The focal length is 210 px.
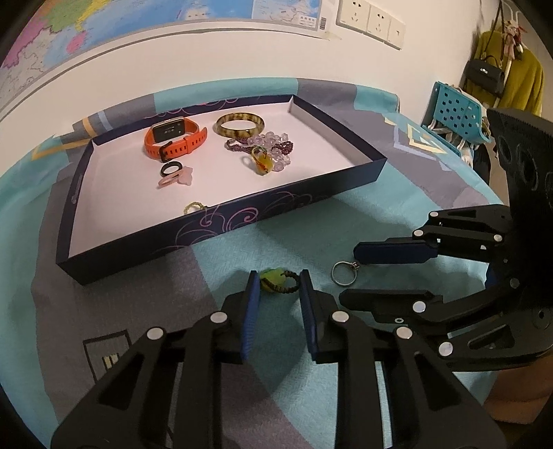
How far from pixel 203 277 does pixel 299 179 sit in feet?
0.404

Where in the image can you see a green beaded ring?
[277, 280]

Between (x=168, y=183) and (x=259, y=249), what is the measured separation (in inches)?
4.10

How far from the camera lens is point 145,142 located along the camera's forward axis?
0.603 ft

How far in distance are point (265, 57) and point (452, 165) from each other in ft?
1.308

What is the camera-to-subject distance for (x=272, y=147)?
21.0cm

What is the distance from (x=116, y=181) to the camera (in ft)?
0.545

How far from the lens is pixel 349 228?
0.545 feet

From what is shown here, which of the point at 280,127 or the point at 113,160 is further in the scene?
the point at 280,127

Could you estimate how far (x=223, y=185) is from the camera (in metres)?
0.179

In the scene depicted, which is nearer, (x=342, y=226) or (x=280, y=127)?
(x=342, y=226)

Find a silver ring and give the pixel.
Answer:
(343, 273)

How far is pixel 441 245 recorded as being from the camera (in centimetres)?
11.3

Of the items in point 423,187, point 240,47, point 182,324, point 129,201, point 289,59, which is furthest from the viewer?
point 289,59

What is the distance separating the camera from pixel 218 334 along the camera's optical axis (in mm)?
71

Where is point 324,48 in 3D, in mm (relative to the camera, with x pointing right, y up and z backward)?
(92, 348, -310)

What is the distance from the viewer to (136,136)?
20.5cm

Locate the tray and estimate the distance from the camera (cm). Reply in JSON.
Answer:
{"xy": [238, 220], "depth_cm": 14.6}

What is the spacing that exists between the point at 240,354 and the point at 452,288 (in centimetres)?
18.2

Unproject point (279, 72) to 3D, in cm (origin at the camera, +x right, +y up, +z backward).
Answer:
(0.3, 27.7, -31.8)
